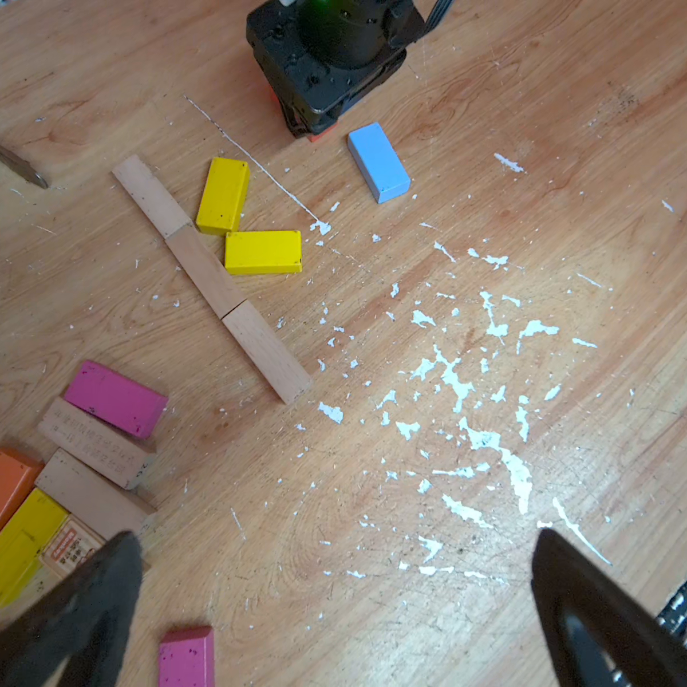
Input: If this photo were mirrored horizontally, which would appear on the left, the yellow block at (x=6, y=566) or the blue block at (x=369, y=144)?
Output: The blue block
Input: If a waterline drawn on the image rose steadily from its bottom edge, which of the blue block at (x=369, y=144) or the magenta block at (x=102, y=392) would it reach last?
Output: The blue block
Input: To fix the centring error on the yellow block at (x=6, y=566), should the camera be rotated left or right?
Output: Left
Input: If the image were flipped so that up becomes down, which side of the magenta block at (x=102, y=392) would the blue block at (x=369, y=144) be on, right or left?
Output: Right
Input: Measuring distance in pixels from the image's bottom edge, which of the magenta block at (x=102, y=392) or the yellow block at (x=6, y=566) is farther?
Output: The magenta block
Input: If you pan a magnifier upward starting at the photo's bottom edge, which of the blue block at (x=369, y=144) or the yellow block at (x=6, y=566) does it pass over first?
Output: The yellow block
